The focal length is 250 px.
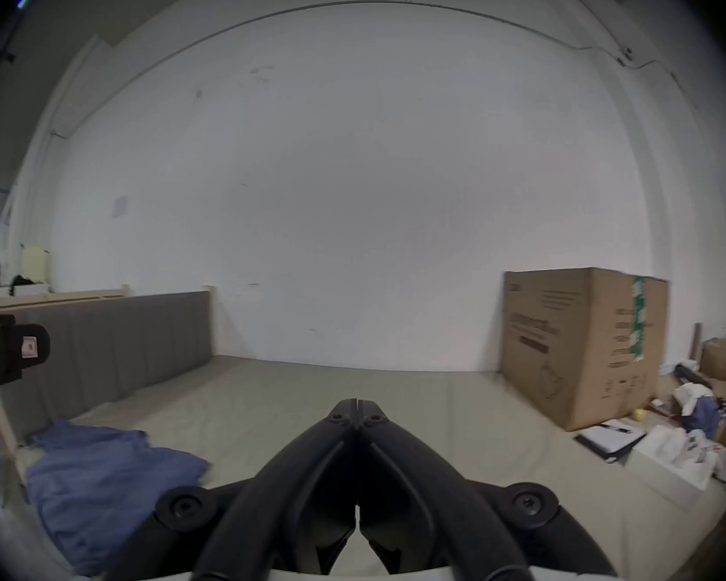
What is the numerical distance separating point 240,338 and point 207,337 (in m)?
0.18

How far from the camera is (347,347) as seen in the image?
1.18 m

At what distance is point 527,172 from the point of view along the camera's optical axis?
106.2 centimetres

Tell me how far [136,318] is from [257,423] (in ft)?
2.04

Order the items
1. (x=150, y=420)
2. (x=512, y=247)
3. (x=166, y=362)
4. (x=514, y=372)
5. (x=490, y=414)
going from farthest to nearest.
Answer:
1. (x=512, y=247)
2. (x=514, y=372)
3. (x=166, y=362)
4. (x=490, y=414)
5. (x=150, y=420)

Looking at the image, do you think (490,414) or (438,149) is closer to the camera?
(490,414)

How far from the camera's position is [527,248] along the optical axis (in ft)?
3.56

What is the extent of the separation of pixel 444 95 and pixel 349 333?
1417mm

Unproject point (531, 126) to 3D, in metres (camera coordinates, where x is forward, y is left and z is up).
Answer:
(1.038, -1.000, 0.974)

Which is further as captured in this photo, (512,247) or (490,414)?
(512,247)

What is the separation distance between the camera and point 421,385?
3.138 ft

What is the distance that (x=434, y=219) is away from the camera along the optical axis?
1.12 meters

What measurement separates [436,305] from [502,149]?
0.93 meters

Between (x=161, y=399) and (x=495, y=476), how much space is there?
103.0cm

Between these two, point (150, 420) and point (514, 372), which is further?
point (514, 372)

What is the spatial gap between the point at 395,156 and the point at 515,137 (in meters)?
0.72

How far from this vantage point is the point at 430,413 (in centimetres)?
72.0

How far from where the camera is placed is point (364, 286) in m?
1.16

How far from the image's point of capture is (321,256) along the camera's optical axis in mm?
1175

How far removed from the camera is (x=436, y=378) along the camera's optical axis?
3.407 ft

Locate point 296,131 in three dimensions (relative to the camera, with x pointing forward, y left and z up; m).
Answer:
(1.157, 0.356, 0.874)

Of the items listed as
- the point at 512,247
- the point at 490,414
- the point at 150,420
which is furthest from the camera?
the point at 512,247

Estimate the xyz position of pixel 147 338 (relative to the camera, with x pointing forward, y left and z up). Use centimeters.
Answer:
(72.5, 84.6, -18.3)
